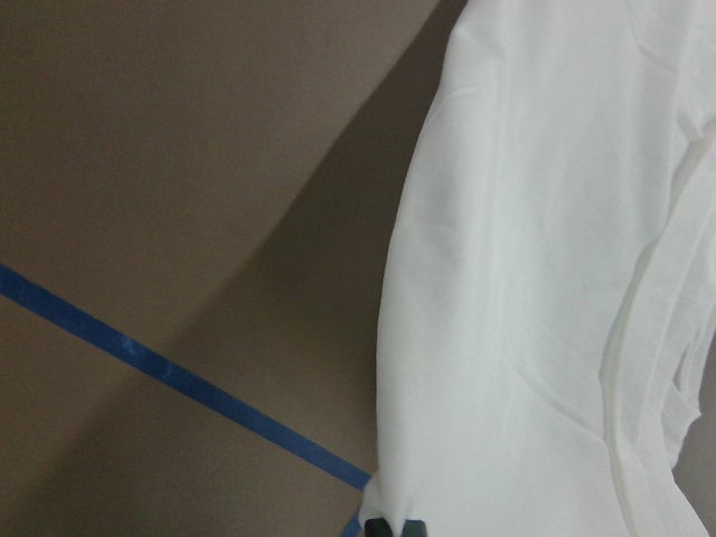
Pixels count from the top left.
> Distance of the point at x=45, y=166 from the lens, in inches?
Roughly 7.7 inches from the viewpoint.
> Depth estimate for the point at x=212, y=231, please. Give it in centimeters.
22.7 centimeters.
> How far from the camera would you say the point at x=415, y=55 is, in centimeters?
Its depth is about 26.2 centimeters.
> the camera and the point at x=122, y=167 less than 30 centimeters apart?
Yes.
